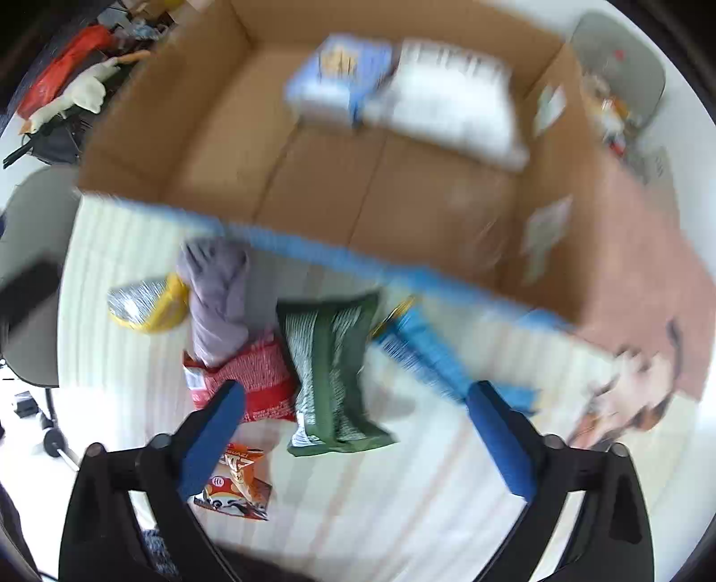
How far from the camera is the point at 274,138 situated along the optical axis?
0.579ft

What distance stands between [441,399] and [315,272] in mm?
122

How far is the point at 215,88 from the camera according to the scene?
0.177 metres

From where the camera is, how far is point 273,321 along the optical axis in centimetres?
18.4

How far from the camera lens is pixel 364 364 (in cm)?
18.0

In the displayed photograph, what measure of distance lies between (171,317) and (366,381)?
0.152 metres

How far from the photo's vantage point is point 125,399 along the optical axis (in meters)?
0.193

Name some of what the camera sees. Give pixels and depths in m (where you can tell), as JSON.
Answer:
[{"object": "open cardboard box", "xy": [143, 148], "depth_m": 0.158}, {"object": "blue cartoon-print pack", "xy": [340, 76]}, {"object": "white pack", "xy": [452, 108]}, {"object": "orange snack pack", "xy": [237, 484], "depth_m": 0.170}]

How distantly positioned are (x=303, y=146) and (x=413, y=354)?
166 millimetres

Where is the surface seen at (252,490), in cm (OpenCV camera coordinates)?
(-8.1, 14.6, 17.5)

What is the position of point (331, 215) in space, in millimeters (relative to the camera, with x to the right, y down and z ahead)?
(-15, -61, 177)

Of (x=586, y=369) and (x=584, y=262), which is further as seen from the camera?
(x=586, y=369)

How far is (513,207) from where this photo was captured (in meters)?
0.174

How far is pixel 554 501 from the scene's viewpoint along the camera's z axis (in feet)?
0.123

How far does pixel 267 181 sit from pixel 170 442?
0.574 feet

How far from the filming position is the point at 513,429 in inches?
2.68

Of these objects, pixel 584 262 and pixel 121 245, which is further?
pixel 121 245
